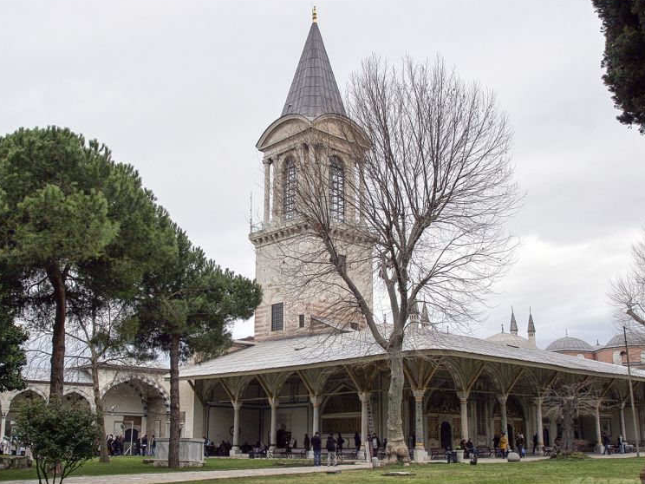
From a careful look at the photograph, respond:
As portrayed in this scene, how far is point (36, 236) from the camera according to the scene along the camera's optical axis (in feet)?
47.4

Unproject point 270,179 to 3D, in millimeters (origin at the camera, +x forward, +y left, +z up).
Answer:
(36339, 2710, 3197)

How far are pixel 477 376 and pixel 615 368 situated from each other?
43.5 feet

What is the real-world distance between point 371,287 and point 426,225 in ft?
27.7

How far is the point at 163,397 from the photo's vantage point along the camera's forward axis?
3668 cm

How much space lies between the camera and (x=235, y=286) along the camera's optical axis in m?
22.9

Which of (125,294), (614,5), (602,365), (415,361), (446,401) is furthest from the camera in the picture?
(602,365)

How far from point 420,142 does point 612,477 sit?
28.2 feet

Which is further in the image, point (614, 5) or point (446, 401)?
point (446, 401)

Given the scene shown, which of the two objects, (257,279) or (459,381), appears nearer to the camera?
(459,381)

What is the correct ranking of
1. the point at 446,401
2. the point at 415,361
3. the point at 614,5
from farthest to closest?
the point at 446,401, the point at 415,361, the point at 614,5

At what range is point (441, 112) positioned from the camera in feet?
58.0

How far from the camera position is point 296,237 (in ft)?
105

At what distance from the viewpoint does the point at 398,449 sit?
17.5 meters

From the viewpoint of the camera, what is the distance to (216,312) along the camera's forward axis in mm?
21656

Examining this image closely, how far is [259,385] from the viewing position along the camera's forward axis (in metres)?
33.0

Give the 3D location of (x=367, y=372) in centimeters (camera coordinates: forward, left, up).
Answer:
(2522, -158, -465)

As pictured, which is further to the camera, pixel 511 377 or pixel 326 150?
pixel 511 377

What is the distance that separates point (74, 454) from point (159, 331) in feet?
39.5

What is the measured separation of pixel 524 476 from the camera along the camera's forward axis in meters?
14.3

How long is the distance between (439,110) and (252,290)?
30.4ft

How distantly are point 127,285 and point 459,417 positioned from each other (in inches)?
686

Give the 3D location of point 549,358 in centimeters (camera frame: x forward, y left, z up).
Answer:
(2964, -934, -482)
